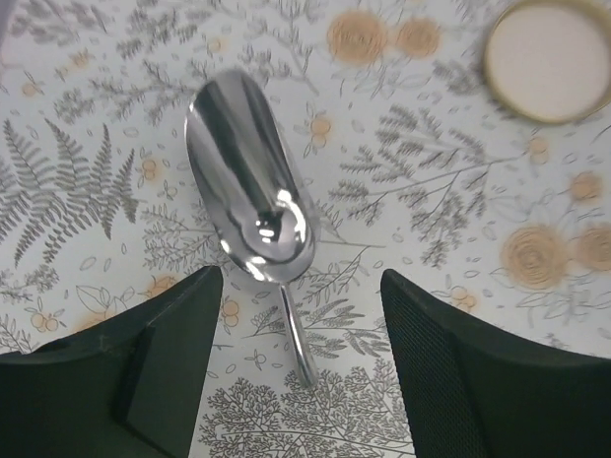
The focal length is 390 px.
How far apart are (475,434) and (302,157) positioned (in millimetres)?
203

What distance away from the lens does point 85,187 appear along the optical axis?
0.844 feet

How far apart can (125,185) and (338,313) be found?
6.43 inches

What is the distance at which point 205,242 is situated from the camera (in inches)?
9.81

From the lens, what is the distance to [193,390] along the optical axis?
0.116m

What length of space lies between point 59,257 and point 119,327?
207 millimetres

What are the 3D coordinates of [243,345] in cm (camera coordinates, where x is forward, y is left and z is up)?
(24.1, 3.9, -7.3)

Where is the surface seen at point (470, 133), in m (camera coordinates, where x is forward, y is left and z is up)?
(0.247, -0.106, 0.061)

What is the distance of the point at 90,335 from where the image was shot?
0.269 feet

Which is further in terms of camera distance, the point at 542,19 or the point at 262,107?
the point at 542,19

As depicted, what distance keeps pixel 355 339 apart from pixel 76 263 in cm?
18.8

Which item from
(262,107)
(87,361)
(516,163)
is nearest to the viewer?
(87,361)

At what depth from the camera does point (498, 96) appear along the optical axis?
24.6 cm

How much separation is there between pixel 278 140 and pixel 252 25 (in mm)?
100

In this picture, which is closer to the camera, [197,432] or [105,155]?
[197,432]

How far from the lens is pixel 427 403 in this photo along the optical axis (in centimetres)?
9.4

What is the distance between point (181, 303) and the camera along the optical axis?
0.105 metres

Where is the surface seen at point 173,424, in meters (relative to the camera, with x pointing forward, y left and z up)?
(0.099, 0.034, -0.051)

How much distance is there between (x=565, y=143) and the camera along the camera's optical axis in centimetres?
24.4

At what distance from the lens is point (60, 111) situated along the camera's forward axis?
0.866 ft

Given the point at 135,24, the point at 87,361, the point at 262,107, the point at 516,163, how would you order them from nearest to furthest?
the point at 87,361, the point at 262,107, the point at 516,163, the point at 135,24

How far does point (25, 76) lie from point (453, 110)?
0.296 m

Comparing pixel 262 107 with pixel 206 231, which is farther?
pixel 206 231
